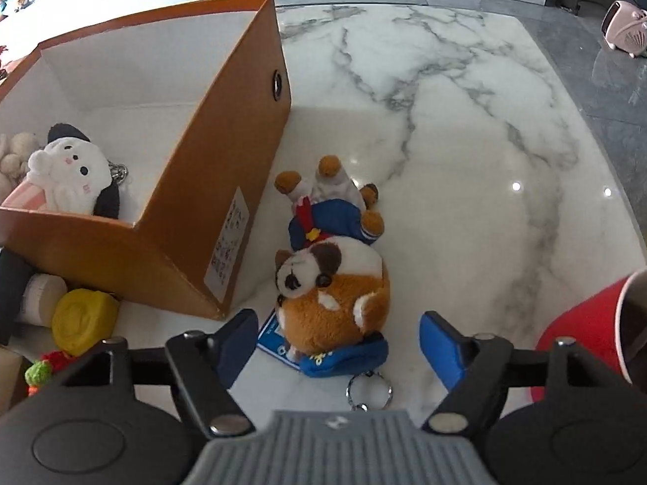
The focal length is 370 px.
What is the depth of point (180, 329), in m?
0.227
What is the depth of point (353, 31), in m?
0.413
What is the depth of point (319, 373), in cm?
18.0
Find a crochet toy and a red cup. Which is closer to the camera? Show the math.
Crochet toy: pixel (334, 285), depth ≈ 18.1 cm
Red cup: pixel (592, 323), depth ≈ 14.7 cm
Depths: 14.7 < 18.1
Closer to the camera: red cup
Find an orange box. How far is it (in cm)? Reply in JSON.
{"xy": [182, 94], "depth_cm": 33.6}
